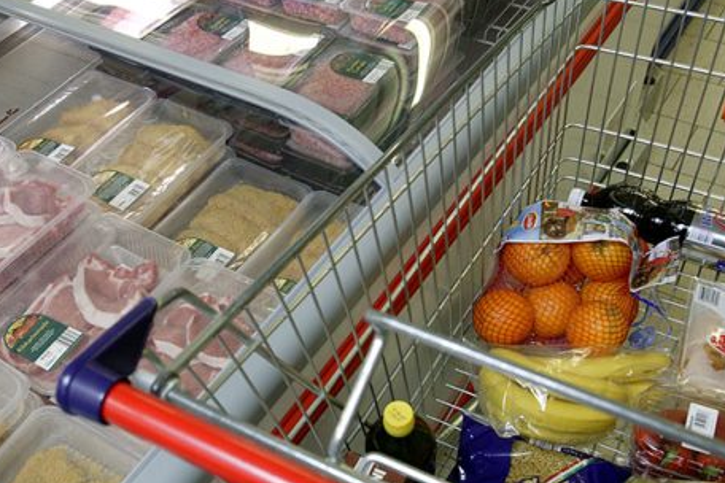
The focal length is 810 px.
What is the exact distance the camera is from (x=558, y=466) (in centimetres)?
136

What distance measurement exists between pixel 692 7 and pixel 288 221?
2.79 meters

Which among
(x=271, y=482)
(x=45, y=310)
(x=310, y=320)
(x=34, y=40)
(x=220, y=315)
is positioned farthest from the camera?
(x=34, y=40)

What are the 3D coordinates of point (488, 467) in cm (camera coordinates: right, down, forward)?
(21, 38, 137)

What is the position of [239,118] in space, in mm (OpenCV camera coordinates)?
(-298, -294, 1932)

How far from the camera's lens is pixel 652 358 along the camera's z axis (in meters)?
1.55

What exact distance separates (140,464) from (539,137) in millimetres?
1109

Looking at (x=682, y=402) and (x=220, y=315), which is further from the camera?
(x=682, y=402)

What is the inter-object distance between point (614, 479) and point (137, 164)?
120cm

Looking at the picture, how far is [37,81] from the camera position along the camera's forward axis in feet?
6.53

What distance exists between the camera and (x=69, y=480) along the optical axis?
4.27ft

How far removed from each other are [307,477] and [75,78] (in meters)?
1.64

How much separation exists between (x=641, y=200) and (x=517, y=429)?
555 mm

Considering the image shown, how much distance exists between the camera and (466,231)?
1693 mm

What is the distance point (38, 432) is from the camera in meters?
1.37

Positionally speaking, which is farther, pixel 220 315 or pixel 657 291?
pixel 657 291

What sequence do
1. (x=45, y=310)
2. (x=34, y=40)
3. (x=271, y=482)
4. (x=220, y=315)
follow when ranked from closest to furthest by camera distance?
(x=271, y=482)
(x=220, y=315)
(x=45, y=310)
(x=34, y=40)

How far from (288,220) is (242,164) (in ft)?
0.73

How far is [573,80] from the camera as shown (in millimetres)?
1821

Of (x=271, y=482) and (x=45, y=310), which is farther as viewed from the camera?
(x=45, y=310)

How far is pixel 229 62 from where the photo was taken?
1.88 metres

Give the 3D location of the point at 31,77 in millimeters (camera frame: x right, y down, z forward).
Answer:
(-837, -417, 1976)

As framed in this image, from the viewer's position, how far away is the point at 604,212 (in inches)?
64.7
